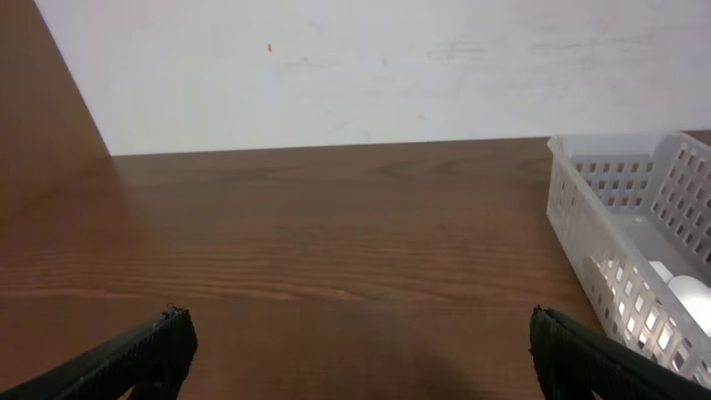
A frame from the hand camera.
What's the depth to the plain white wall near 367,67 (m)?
Somewhere near 0.55 m.
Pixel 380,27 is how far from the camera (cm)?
Roughly 52 cm from the viewpoint.
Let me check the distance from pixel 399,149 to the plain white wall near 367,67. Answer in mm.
Close to 138 mm.
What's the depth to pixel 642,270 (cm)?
Close to 22 cm.
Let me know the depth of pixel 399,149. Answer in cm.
It's about 59 cm away.
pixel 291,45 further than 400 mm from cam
yep
